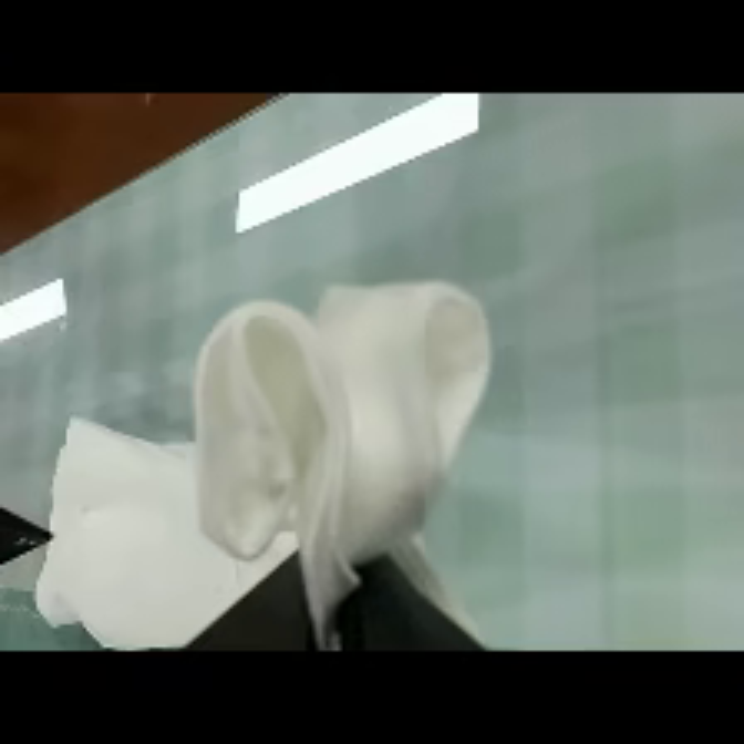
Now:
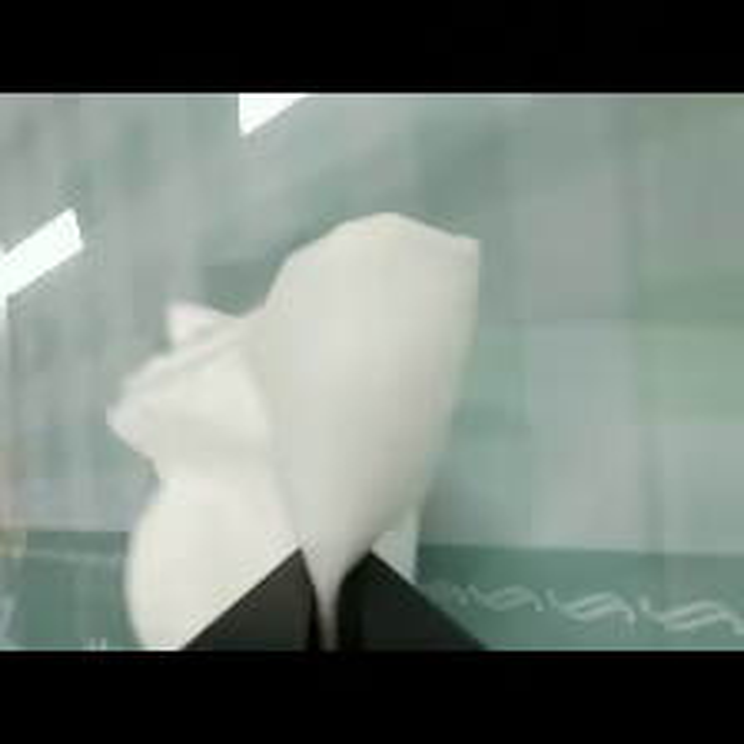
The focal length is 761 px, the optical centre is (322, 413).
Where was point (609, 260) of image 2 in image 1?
[589, 466]
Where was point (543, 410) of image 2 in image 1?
[536, 560]
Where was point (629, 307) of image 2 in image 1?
[600, 500]
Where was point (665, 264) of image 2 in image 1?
[626, 476]
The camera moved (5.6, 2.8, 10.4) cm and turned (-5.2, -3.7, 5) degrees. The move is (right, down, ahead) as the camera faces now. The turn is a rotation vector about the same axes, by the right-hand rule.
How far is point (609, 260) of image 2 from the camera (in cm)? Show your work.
In image 1: (589, 466)
Lens distortion: small
Corrected for the turn = (589, 466) rotated by (5.2, 3.7, -5) degrees = (646, 371)
Disparity in y = 371 − 260 = 111 px
Pixels from centre = 371 − 413 = -42 px
Depth = (focal length × move down − pixels from centre × move ahead) ÷ disparity = (761 × 2.8 − (-42) × 10.4) ÷ 111 = (2130.8 − (-436.8)) ÷ 111 = 2567.6 ÷ 111 = 23.1 cm
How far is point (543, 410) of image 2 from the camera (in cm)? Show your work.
In image 1: (536, 560)
Lens distortion: small
Corrected for the turn = (536, 560) rotated by (5.2, 3.7, -5) degrees = (596, 470)
Disparity in y = 470 − 410 = 60 px
Pixels from centre = 470 − 413 = 57 px
Depth = (focal length × move down − pixels from centre × move ahead) ÷ disparity = (761 × 2.8 − 57 × 10.4) ÷ 60 = (2130.8 − 592.8) ÷ 60 = 1538 ÷ 60 = 25.6 cm
